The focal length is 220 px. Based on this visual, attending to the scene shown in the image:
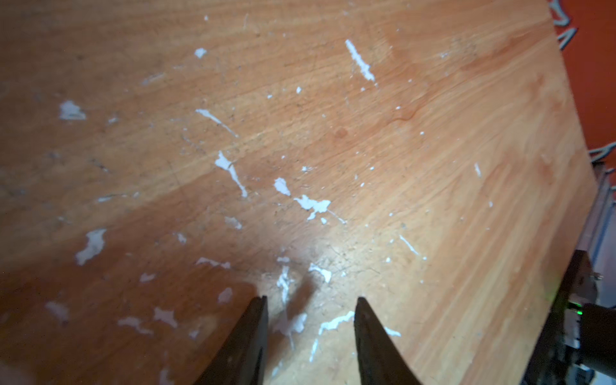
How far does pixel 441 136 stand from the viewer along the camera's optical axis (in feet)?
0.552

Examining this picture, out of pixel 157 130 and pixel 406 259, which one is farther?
pixel 406 259

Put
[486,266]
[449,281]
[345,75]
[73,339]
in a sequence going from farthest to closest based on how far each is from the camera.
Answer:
1. [486,266]
2. [449,281]
3. [345,75]
4. [73,339]

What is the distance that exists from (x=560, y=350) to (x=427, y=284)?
219 millimetres

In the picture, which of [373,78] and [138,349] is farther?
[373,78]

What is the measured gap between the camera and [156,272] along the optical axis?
8.1cm

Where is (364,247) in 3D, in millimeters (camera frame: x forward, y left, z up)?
(127, -31, -34)

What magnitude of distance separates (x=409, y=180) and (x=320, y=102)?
80 mm

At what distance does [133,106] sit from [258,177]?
53 millimetres

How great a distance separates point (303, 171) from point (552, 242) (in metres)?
0.327

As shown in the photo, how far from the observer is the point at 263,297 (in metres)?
0.094

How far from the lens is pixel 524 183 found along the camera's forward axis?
228 mm

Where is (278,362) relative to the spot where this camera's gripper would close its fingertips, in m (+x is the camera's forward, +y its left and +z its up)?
(0.005, 0.016, -0.026)

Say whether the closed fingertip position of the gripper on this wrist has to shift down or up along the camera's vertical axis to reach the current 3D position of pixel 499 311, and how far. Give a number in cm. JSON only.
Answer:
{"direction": "down", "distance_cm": 5.3}

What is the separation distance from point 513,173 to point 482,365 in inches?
6.64

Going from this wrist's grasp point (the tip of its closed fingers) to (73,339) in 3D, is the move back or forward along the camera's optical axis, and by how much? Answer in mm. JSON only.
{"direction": "back", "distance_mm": 25}

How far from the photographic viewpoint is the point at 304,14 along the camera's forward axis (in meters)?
0.119

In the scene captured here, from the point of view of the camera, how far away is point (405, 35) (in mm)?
156

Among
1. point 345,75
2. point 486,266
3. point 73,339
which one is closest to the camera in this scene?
point 73,339

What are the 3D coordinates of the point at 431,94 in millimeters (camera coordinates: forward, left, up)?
(166, -92, 66)

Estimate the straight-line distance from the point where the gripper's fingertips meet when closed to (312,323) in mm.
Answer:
20

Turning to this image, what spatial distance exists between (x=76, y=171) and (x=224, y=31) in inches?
3.07

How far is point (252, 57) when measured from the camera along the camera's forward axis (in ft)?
0.341

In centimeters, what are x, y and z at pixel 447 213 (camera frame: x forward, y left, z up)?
(16.5, -10.4, -1.9)

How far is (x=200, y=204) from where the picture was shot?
0.090 m

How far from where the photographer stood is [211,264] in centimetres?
9.0

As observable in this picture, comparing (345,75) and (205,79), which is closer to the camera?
(205,79)
